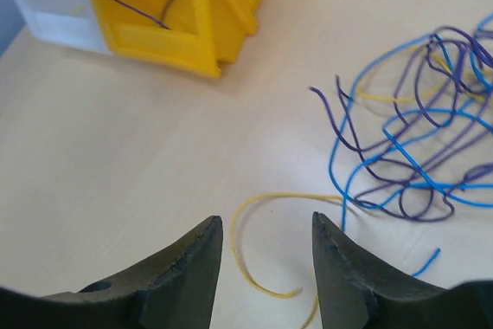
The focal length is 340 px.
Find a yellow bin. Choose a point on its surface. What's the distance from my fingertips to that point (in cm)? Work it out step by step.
Where the fingertips would meet: pixel (266, 222), depth ≈ 14.9 cm
Yellow bin: pixel (214, 2), depth ≈ 23.5 cm
Ahead = object depth - fingertip depth = 23.5 - 14.9 = 8.6 cm
Right of the fingertips ≈ -3.9 cm
Down from the fingertips ≈ -14.1 cm
Distance = √(ahead² + right² + down²) = √(8.6² + (-3.9)² + (-14.1)²) = 17.0 cm
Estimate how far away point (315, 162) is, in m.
0.237
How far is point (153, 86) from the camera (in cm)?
31.2
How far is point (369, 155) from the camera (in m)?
0.224
